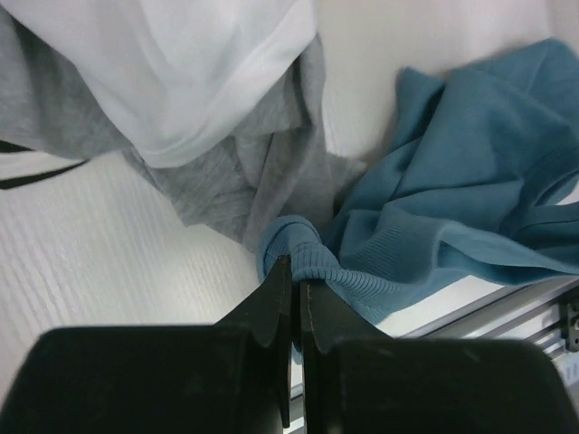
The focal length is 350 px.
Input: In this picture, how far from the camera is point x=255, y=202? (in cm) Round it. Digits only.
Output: 22
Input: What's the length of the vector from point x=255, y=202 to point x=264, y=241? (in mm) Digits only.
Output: 49
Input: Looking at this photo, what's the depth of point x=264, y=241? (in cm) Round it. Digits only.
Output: 18
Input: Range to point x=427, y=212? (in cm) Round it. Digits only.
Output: 23
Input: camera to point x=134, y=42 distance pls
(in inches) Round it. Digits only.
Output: 4
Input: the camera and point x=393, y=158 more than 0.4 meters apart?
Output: no
